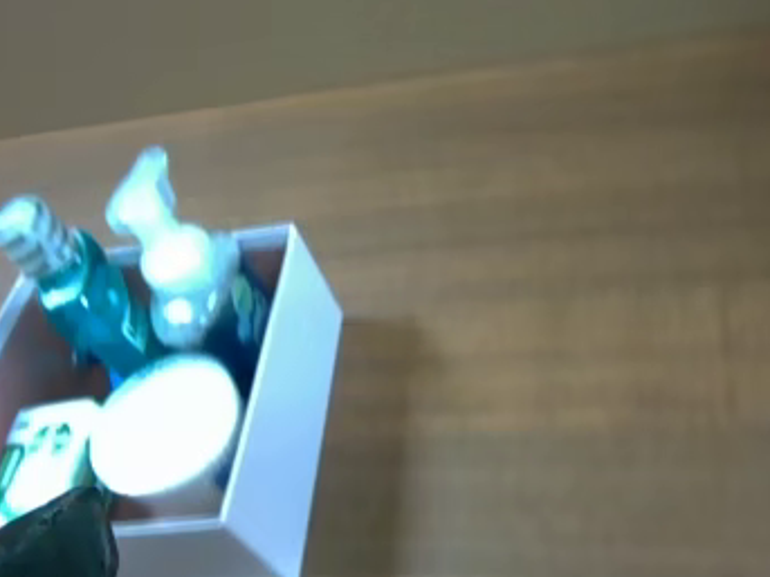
**Question:** Is the strip of image to the left of the round white-lidded jar narrower than the strip to its right?
**Answer:** yes

**Question:** If someone viewed this photo upside down, would the round white-lidded jar look higher than the teal bottle at (x=95, y=313) to them?
**Answer:** yes

